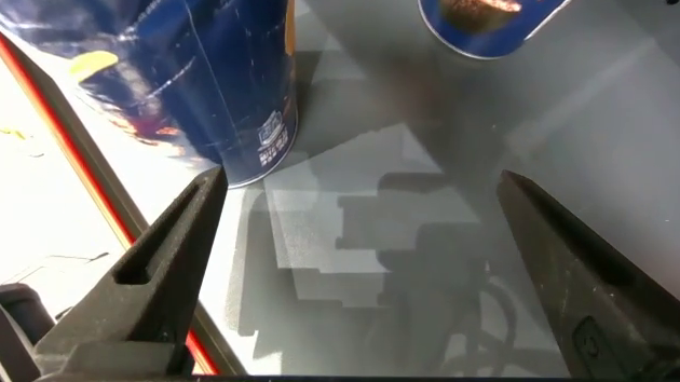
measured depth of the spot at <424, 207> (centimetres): 16.9
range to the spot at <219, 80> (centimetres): 8.1
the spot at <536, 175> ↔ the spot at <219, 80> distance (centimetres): 16.4
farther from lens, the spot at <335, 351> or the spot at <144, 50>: spot at <335, 351>
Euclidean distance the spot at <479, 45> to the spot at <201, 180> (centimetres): 15.6
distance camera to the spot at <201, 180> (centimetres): 10.9
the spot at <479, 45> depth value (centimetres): 18.3
